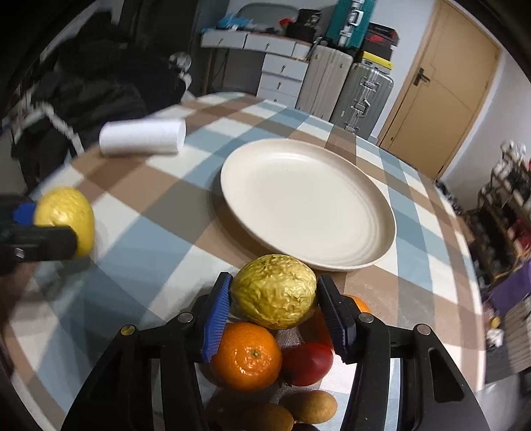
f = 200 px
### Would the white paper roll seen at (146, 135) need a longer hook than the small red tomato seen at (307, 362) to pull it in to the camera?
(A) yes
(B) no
(A) yes

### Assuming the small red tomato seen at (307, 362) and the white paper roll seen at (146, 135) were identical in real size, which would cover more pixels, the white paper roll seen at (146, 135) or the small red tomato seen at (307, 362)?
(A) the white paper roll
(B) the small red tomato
(B) the small red tomato

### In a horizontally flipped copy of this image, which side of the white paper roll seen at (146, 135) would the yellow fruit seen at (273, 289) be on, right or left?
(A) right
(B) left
(B) left

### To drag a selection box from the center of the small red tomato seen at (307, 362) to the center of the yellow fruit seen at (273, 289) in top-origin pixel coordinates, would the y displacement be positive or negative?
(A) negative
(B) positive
(A) negative

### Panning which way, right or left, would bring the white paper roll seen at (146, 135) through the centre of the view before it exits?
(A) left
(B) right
(A) left

